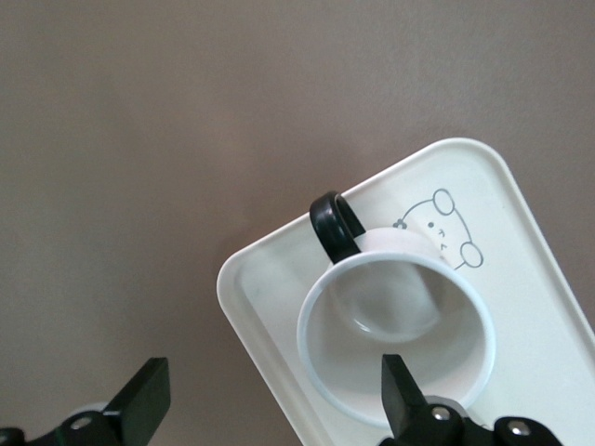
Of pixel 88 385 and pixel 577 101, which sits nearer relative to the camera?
pixel 577 101

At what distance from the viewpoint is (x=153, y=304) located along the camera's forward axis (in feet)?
0.986

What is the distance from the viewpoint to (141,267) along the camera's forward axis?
296 millimetres

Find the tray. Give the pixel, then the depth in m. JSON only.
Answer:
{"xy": [521, 214], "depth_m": 0.230}

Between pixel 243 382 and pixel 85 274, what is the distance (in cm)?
16.4

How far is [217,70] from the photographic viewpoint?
25.4cm

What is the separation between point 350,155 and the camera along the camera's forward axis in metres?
0.247

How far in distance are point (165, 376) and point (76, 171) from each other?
8.67 inches

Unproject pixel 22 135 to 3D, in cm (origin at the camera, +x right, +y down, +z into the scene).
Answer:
(-22.9, -7.6, 29.5)

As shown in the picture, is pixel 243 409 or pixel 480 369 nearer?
pixel 480 369

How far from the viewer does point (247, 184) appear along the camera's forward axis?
0.265 meters

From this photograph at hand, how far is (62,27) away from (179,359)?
27.7 cm

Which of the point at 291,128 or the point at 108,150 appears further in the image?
the point at 108,150

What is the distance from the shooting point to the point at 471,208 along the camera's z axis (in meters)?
0.236

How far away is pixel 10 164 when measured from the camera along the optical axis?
0.302 metres

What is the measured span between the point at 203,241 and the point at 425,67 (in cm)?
19.9

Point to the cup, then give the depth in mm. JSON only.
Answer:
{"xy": [395, 325], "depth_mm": 260}

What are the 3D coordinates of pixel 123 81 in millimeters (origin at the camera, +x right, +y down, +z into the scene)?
(-133, -110, 269)

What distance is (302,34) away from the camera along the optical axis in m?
0.239
